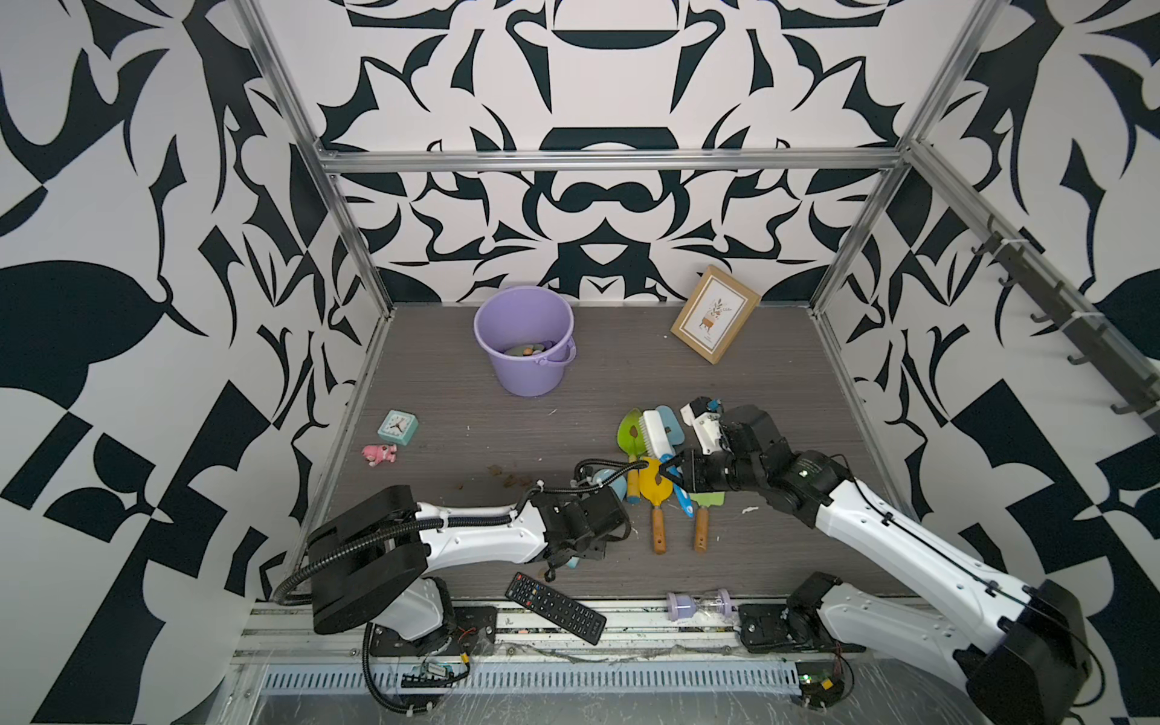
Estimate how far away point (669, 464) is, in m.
0.76
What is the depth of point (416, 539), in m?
0.46
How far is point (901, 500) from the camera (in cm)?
95.4
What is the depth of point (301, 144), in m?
0.90
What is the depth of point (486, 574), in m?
0.81
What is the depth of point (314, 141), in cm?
91.1
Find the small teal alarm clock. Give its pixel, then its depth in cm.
(400, 428), 97.3 cm
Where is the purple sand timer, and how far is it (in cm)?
(678, 605), 74.9 cm
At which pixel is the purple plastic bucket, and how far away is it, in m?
(528, 339), 1.117 m
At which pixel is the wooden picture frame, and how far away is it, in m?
(715, 310), 1.092 m
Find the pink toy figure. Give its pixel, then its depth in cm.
(373, 455), 93.1 cm
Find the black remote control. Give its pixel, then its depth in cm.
(580, 621), 74.7 cm
